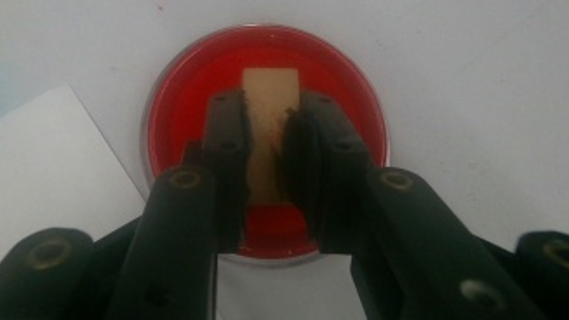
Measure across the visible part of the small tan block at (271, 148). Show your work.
True size: about 3.4 cm
Edges: (271, 68), (271, 204)
Size in pixels = 204 - 68 = 136 px
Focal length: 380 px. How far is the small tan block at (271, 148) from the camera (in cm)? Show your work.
Depth = focal length * true size / size in pixels = 380 * 3.4 / 136 = 9.5 cm
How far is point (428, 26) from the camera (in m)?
0.153
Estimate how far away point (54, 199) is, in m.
0.123
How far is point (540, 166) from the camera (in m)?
0.138
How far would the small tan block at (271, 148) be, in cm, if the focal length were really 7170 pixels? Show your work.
Depth = focal length * true size / size in pixels = 7170 * 3.4 / 136 = 179.2 cm
